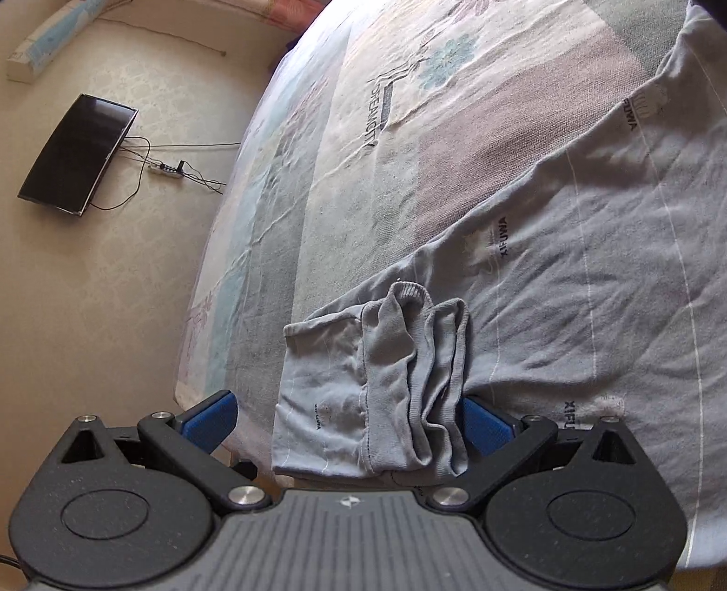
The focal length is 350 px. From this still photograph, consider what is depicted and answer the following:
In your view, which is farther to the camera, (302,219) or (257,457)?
(302,219)

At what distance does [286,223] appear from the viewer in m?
0.432

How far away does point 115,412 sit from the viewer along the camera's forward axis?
1.252 meters

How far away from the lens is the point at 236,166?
3.771 ft

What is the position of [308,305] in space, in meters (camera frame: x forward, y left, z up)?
(0.317, 0.050, -0.009)

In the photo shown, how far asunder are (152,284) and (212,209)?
542mm

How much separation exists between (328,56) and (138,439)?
73.4 cm

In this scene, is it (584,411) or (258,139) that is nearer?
(584,411)

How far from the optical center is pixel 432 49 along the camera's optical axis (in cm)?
27.3

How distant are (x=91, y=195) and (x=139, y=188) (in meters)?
0.290

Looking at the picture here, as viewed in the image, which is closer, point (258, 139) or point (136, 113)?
point (258, 139)

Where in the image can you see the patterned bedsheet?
(407,149)

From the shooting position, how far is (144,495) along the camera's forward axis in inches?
1.80

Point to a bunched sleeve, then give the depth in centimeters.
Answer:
[422, 367], 15.9 centimeters

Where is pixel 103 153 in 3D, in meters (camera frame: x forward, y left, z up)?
(1.329, 1.348, 0.775)

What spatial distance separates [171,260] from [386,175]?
165.0 cm

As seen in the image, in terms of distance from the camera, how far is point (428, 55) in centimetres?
27.4

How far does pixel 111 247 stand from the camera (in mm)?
1390

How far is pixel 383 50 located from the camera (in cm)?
36.2

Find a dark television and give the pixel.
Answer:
(77, 153)
